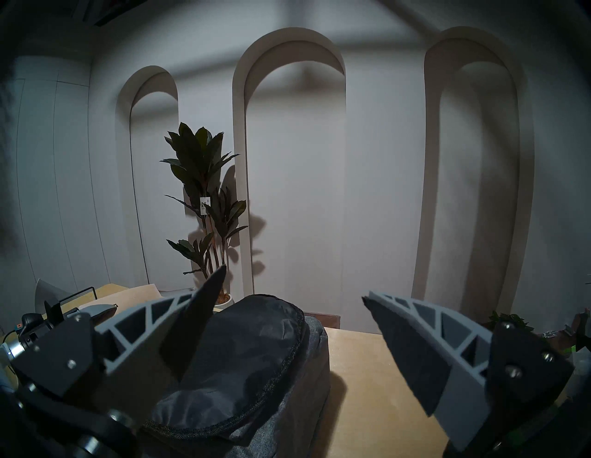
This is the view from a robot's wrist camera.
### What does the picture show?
A gripper's two open fingers are over a wooden table with a dark zippered bag on it, in front of a pale wall with arched niches and a leafy potted plant.

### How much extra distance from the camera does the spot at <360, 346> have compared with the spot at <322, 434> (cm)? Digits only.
20.4

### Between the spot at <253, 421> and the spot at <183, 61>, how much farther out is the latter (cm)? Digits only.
136.1

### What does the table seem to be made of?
Light-coloured wood.

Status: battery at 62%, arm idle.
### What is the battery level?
The battery is at 62%.

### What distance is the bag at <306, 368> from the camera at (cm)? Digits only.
28.5

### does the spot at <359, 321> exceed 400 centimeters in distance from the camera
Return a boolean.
false

